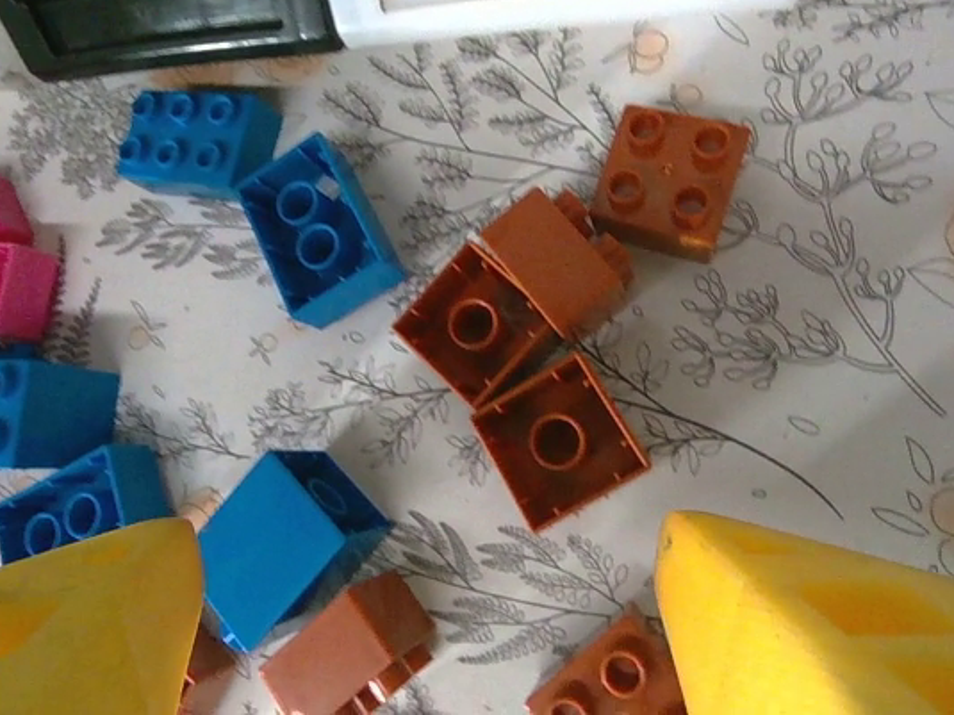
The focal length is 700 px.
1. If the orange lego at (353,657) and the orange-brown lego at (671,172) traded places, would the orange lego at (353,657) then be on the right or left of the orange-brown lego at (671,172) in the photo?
right
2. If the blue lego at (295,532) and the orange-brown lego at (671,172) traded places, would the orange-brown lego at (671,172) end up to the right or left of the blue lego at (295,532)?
left
